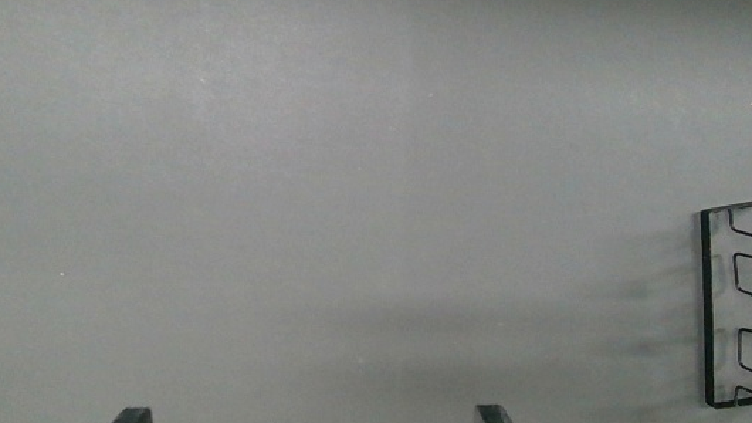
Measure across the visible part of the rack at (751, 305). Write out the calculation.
True span ≈ 23.1 cm
Opposite edges: (748, 202), (748, 405)
Span in the image = 405 − 202 = 203 px
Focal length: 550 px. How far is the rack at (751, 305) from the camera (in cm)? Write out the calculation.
Distance from the camera = focal length × true span ÷ span in the image = 550 × 23.1 ÷ 203 = 62.6 cm
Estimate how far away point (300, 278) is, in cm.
58.3
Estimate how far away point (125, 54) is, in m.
0.55
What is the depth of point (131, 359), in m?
0.59
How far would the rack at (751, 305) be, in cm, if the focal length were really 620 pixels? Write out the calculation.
Distance from the camera = focal length × true span ÷ span in the image = 620 × 23.1 ÷ 203 = 70.6 cm
